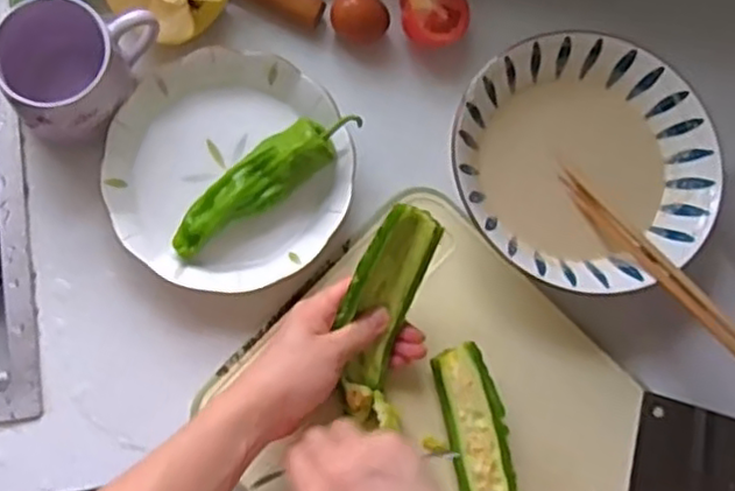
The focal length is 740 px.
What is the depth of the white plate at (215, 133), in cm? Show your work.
Endpoints: (100, 169), (356, 169)
Real span ≈ 20.1 cm
Span in pixels = 356 − 100 = 256 px
Depth = focal length × real span ÷ span in pixels = 740 × 20.1 ÷ 256 = 58.1 cm
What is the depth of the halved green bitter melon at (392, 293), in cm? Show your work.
Endpoints: (406, 202), (356, 420)
Real span ≈ 16.0 cm
Span in pixels = √((406 − 356)² + (420 − 202)²) = 224 px
Depth = focal length × real span ÷ span in pixels = 740 × 16.0 ÷ 224 = 52.9 cm
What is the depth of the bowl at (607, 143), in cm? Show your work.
Endpoints: (452, 164), (722, 164)
Real span ≈ 21.2 cm
Span in pixels = 722 − 452 = 270 px
Depth = focal length × real span ÷ span in pixels = 740 × 21.2 ÷ 270 = 58.1 cm
